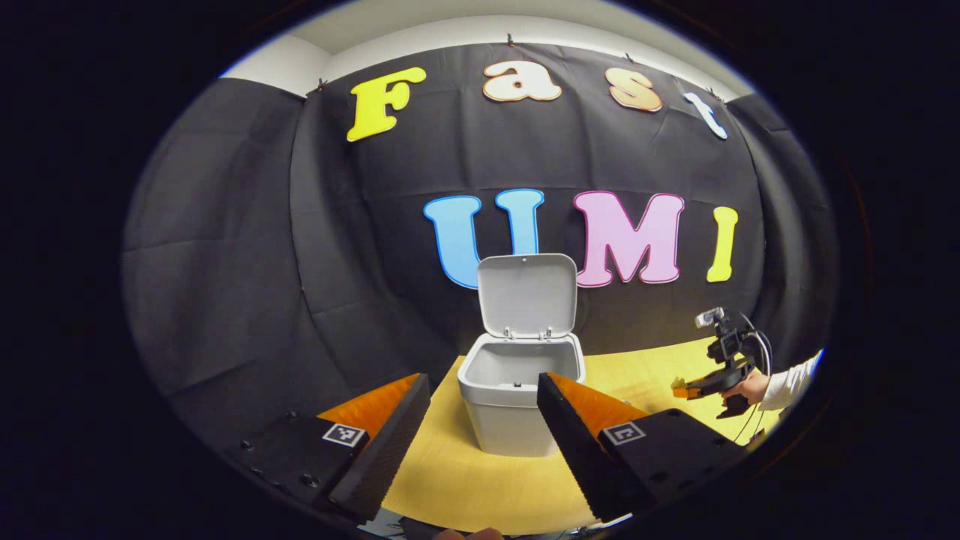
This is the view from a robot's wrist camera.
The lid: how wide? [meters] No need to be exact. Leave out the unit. 0.20
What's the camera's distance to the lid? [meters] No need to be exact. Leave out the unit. 0.46
